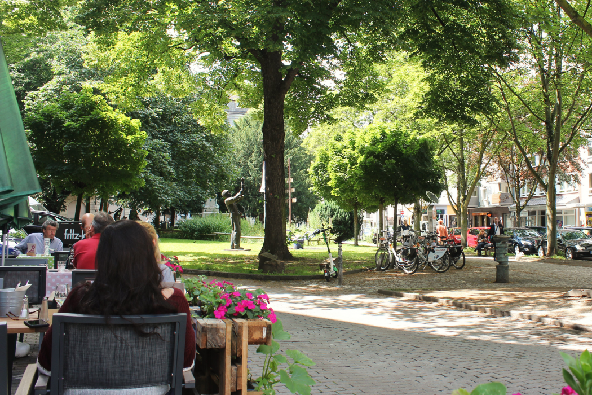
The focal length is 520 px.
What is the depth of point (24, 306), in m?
4.078
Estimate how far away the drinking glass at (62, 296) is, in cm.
473.8
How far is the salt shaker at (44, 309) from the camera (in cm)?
397.5
